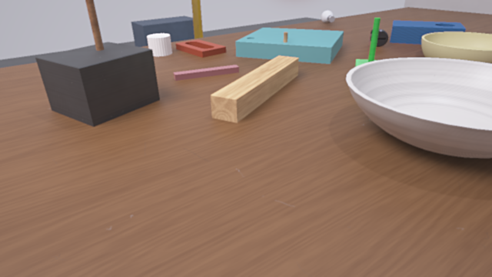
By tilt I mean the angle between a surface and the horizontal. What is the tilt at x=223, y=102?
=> Roughly 90 degrees
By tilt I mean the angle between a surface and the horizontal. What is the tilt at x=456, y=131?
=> Roughly 66 degrees
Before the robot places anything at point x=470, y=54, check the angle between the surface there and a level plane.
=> Roughly 82 degrees
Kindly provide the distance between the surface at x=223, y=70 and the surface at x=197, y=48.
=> Roughly 10 centimetres
